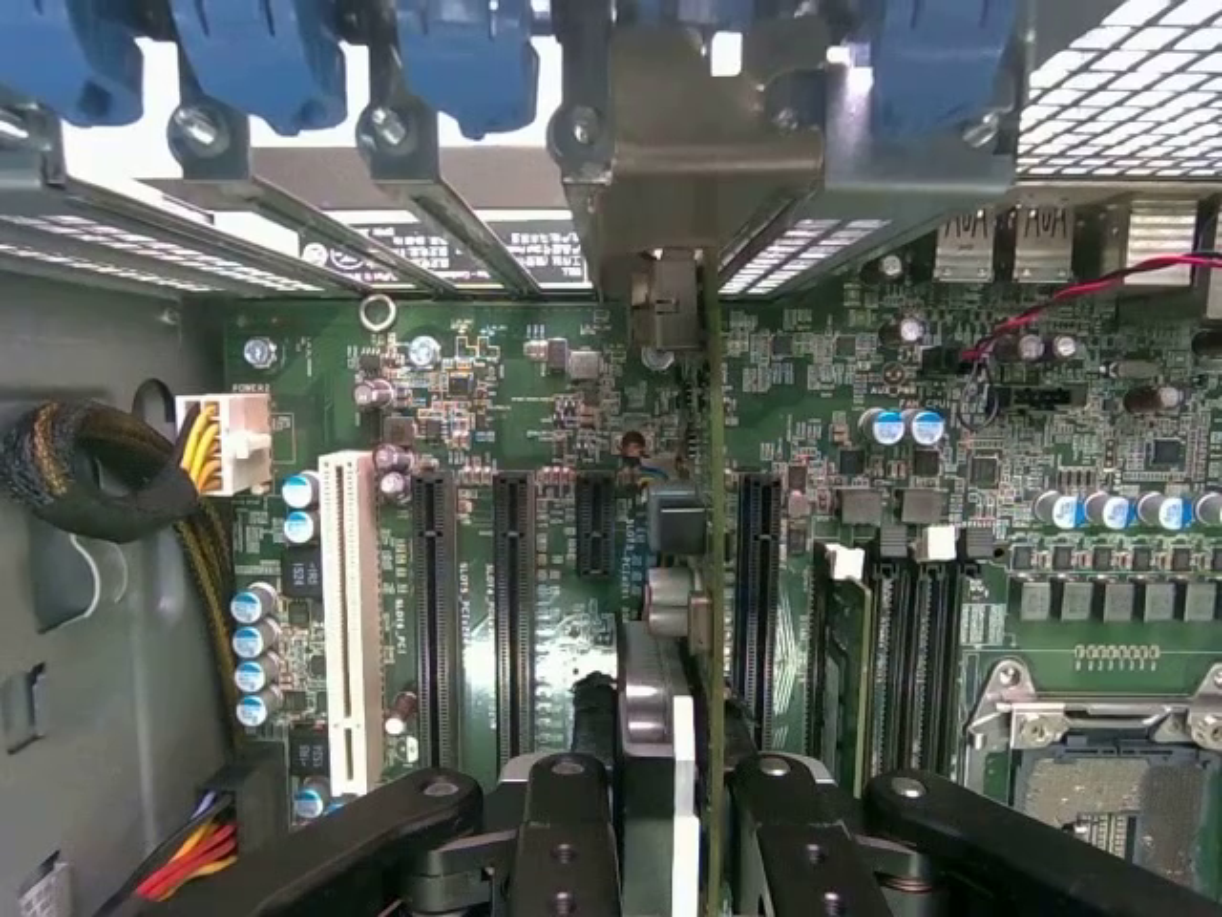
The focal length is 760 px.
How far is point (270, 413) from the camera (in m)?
0.188
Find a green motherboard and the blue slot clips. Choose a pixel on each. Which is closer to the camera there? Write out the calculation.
Green motherboard: at (495, 419), depth ~ 18.9 cm
Blue slot clips: at (270, 60), depth ~ 6.6 cm
Depths: 6.6 < 18.9
Answer: blue slot clips
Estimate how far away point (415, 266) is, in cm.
14.9
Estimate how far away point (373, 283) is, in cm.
16.8
